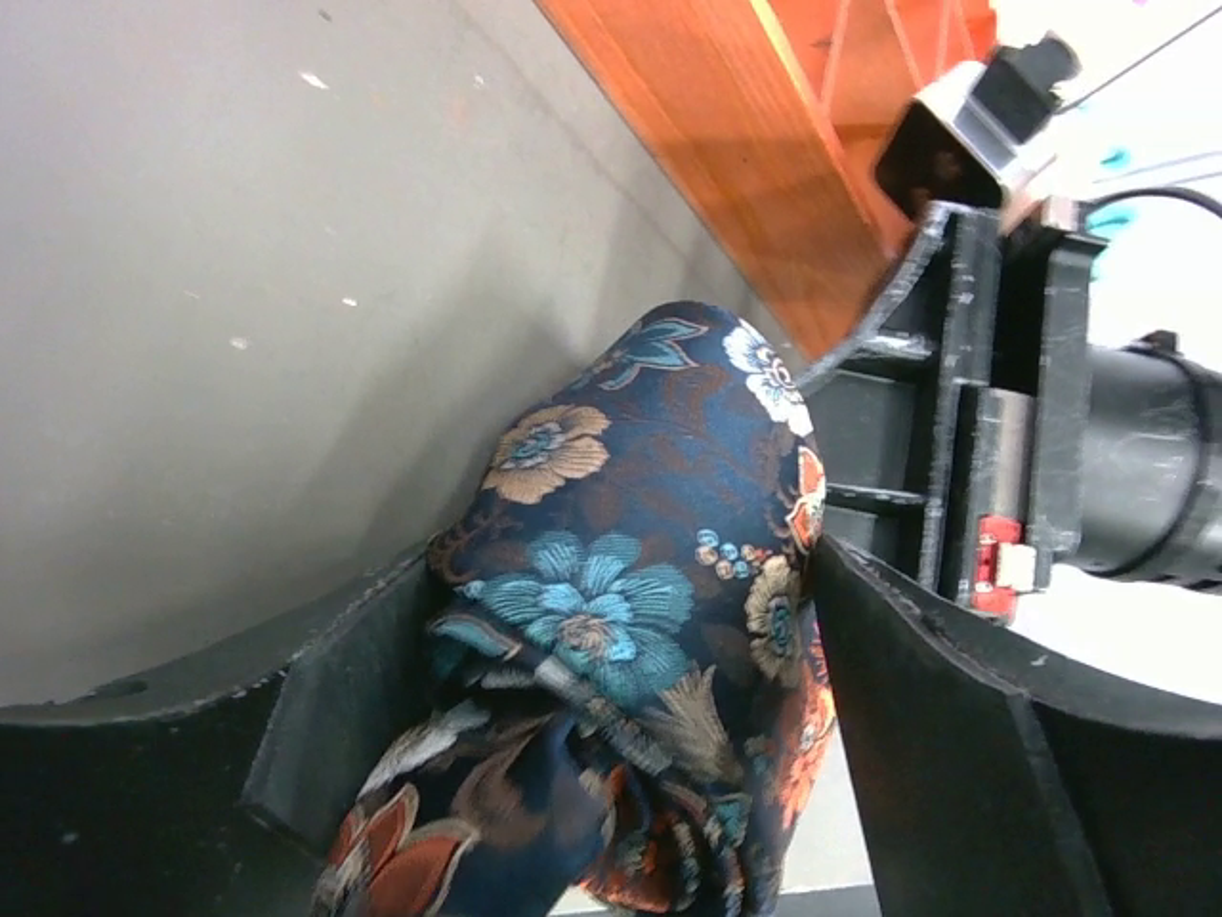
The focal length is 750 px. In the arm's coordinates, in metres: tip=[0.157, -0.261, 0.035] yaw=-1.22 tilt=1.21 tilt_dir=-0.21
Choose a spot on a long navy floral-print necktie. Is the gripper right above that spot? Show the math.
Long navy floral-print necktie: at (621, 744)
Going straight down, the gripper lands at: (625, 555)
Gap right in the image ≈ -0.037 m
Gap up in the image ≈ -0.023 m
Image right, in the arm's axes = (cos(yaw), sin(yaw)) = (cos(-1.22), sin(-1.22)) = (0.344, -0.939)
Image up, in the arm's axes = (-sin(yaw), cos(yaw)) = (0.939, 0.344)
Move = gap right × image right + gap up × image up = -0.037 × (0.344, -0.939) + (-0.023) × (0.939, 0.344) = (-0.034, 0.027) m
New position = tip + move = (0.157, -0.261) + (-0.034, 0.027) = (0.123, -0.234) m
Distance to move = √((-0.034)² + 0.027²) = 0.043 m
Lined up (within 0.02 m)? 0.043 ≥ 0.02, so no
